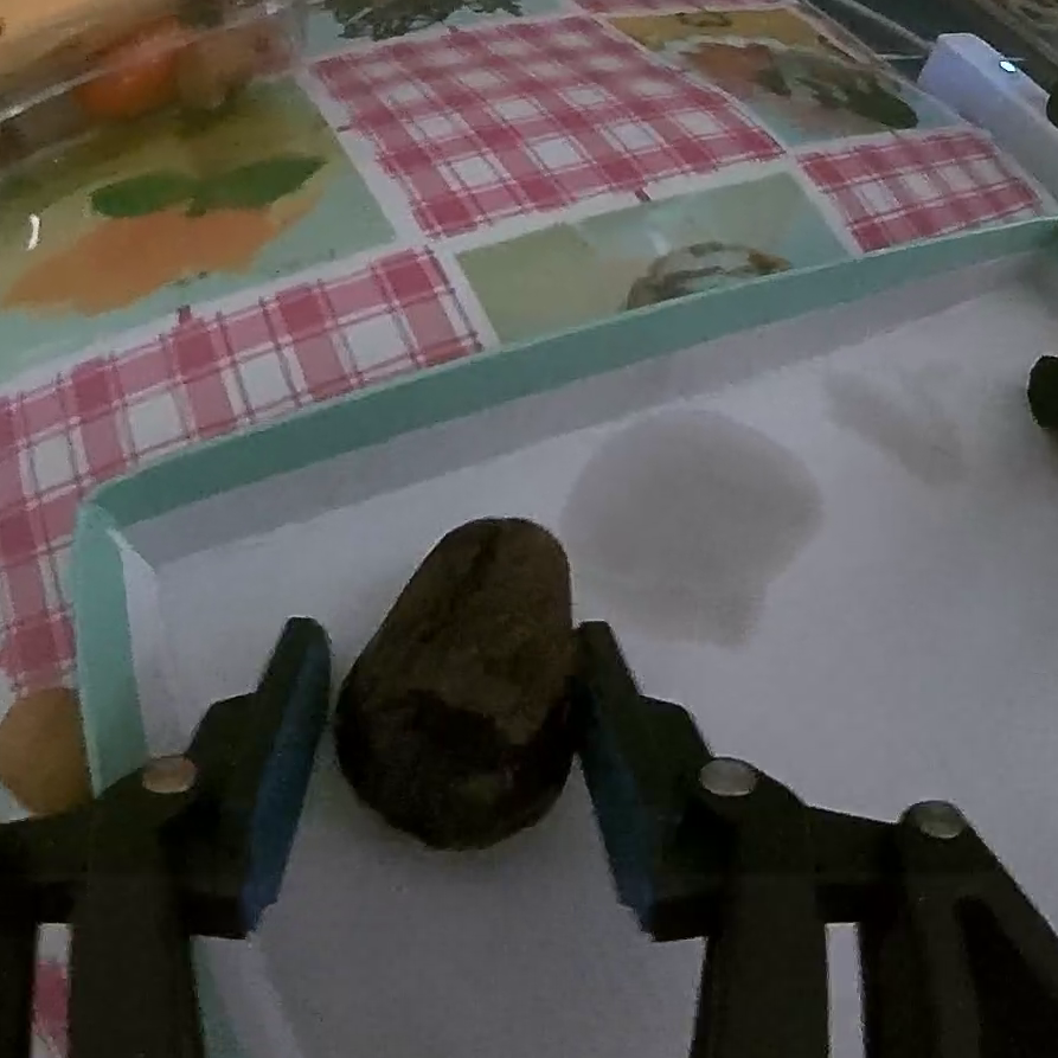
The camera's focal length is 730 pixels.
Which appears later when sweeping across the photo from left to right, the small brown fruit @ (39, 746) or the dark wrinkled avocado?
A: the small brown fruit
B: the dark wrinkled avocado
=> B
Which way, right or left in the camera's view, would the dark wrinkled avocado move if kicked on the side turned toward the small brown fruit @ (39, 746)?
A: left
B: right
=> B
